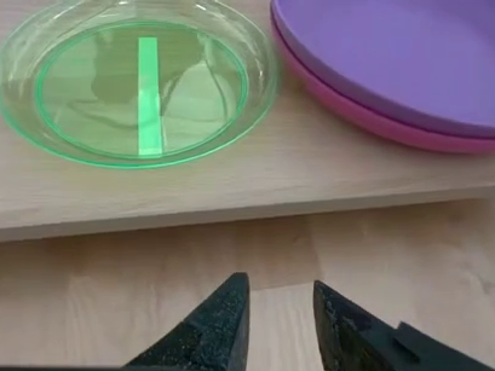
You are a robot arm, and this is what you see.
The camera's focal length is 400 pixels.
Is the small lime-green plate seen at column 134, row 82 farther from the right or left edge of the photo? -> right
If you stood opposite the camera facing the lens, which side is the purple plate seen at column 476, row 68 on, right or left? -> left
